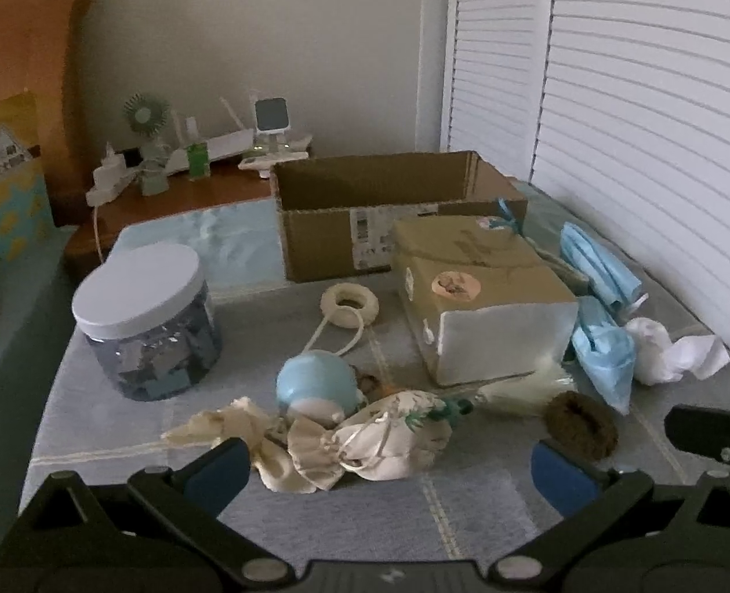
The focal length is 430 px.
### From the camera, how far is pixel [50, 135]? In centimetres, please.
Approximately 64.7 cm.

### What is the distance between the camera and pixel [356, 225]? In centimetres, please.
34.6 cm.

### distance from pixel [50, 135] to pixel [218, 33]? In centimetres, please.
The distance is about 42.8 cm.

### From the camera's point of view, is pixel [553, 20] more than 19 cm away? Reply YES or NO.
YES

